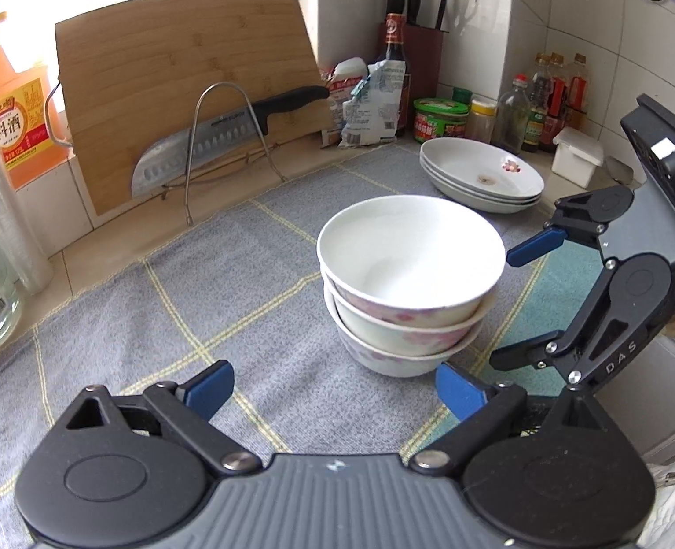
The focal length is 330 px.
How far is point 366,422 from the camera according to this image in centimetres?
19.8

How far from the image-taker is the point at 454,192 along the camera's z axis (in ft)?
1.202

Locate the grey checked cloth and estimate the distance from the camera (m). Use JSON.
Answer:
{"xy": [163, 308], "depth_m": 0.261}

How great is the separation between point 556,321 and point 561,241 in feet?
0.339

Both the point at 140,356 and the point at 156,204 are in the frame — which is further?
the point at 156,204

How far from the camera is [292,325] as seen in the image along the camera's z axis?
254 mm

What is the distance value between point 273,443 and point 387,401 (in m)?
0.081

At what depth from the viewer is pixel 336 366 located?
229 millimetres

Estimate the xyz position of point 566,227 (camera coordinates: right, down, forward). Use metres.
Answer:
(0.165, -0.036, 0.193)

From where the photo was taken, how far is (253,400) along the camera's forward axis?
0.205m

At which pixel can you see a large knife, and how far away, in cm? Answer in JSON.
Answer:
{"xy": [216, 139], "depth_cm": 34.4}

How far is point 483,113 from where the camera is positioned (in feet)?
1.699

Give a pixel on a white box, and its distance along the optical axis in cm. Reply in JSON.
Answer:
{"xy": [575, 155], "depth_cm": 47.8}

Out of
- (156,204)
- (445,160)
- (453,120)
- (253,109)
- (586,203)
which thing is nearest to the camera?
(586,203)

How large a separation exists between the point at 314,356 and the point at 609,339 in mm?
191

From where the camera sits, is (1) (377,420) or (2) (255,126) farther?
(2) (255,126)

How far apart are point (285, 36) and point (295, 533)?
0.511 m

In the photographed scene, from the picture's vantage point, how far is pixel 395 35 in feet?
1.484

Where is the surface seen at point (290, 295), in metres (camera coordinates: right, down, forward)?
(-0.040, 0.018, 0.277)

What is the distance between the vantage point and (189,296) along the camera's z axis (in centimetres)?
27.2

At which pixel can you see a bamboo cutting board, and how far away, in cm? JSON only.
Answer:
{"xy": [185, 92], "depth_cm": 30.8}
